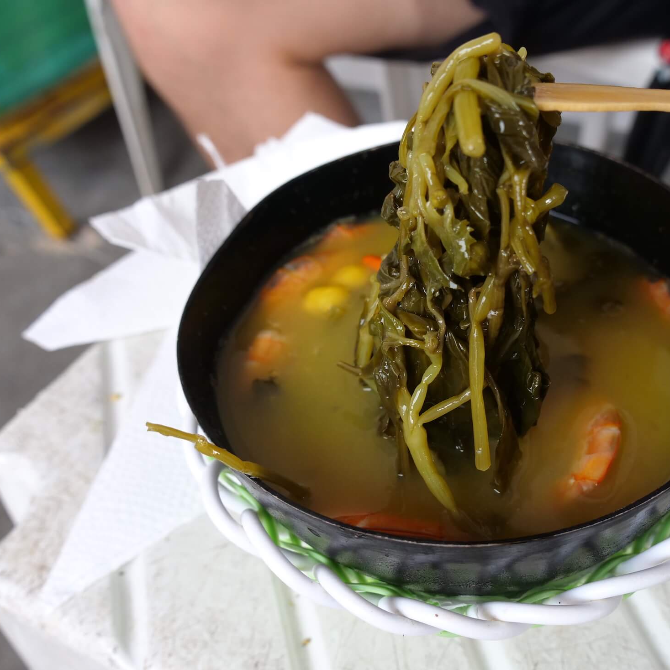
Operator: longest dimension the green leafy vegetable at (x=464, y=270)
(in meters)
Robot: 0.119 m.
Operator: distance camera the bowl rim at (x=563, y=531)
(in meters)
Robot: 0.217 m.
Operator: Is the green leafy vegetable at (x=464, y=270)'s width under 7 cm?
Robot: Yes.
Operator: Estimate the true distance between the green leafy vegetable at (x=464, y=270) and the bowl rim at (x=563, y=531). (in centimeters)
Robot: 6.6 cm.
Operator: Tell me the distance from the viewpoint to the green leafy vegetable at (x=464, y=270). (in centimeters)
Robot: 23.2 cm.
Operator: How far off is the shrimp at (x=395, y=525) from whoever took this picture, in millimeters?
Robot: 255 mm.
